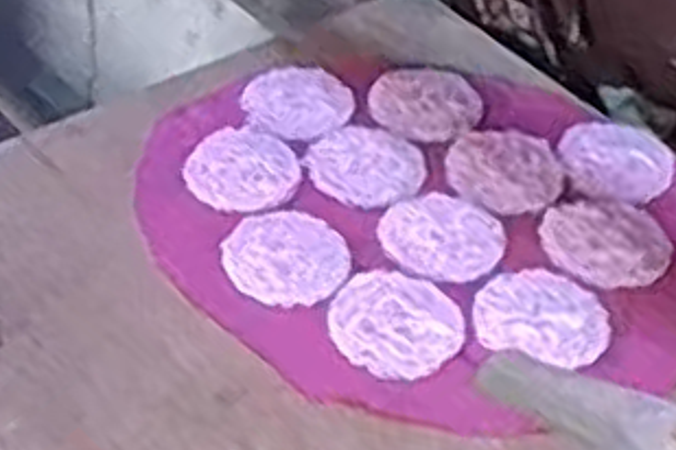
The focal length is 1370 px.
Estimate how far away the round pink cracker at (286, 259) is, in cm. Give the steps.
Endpoints: (220, 259), (352, 259)
Physical size ≈ 8.1 cm
Size in pixels = 352 − 220 = 132 px
Distance from the camera = focal length × physical size ÷ size in pixels = 1370 × 8.1 ÷ 132 = 84.1 cm
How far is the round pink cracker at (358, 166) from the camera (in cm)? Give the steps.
Endpoints: (304, 165), (427, 165)
Physical size ≈ 8.2 cm
Size in pixels = 427 − 304 = 123 px
Distance from the camera = focal length × physical size ÷ size in pixels = 1370 × 8.2 ÷ 123 = 91.3 cm
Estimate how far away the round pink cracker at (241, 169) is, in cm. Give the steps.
Endpoints: (181, 169), (302, 169)
Physical size ≈ 8.1 cm
Size in pixels = 302 − 181 = 121 px
Distance from the camera = focal length × physical size ÷ size in pixels = 1370 × 8.1 ÷ 121 = 91.7 cm
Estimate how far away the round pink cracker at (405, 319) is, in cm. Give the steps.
Endpoints: (327, 325), (465, 325)
Physical size ≈ 8.2 cm
Size in pixels = 465 − 327 = 138 px
Distance from the camera = focal length × physical size ÷ size in pixels = 1370 × 8.2 ÷ 138 = 81.4 cm
